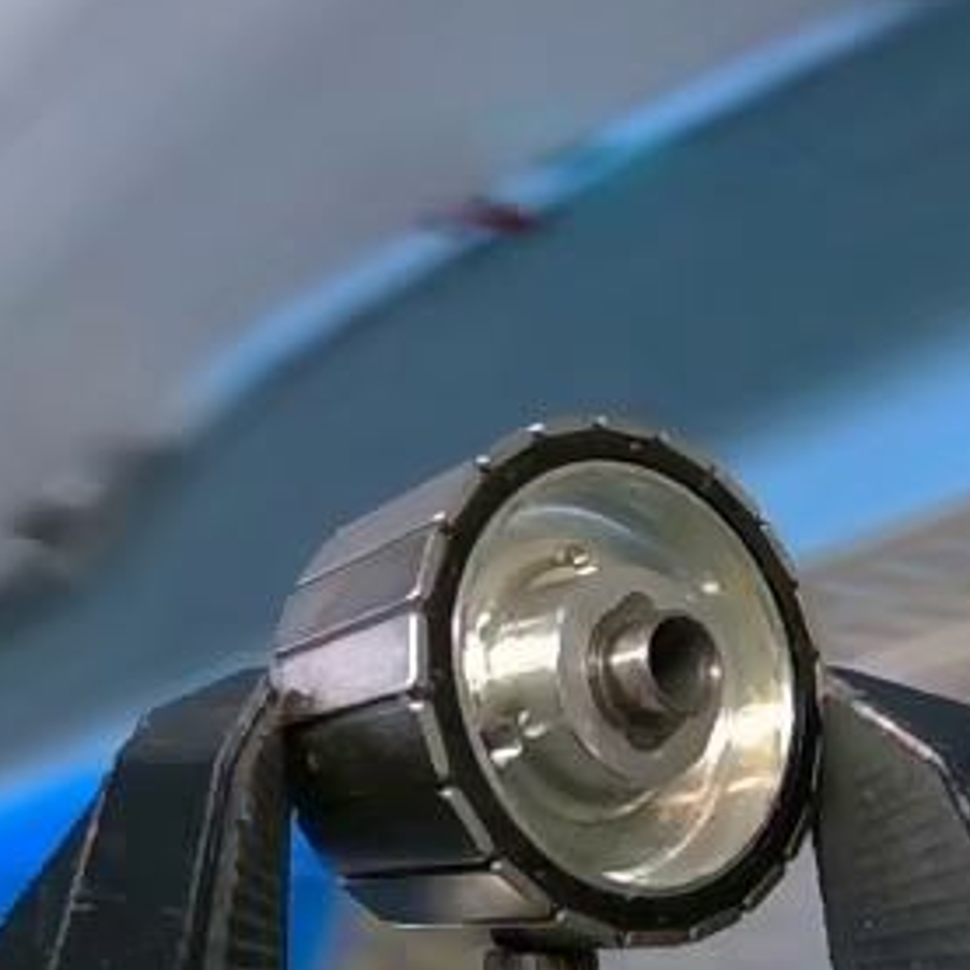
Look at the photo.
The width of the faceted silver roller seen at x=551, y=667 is 3.9 centimetres.
